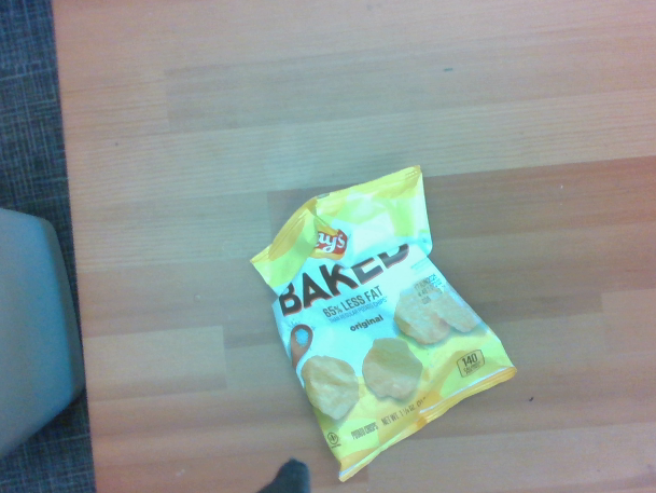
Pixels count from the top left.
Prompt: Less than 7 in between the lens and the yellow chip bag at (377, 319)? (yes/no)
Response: no

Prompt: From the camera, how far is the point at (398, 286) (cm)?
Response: 43 cm

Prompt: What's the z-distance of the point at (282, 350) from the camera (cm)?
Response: 47 cm

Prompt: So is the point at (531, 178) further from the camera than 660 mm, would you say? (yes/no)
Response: no

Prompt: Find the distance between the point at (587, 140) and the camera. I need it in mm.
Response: 463 mm

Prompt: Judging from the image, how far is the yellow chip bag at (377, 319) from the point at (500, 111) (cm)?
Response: 17 cm

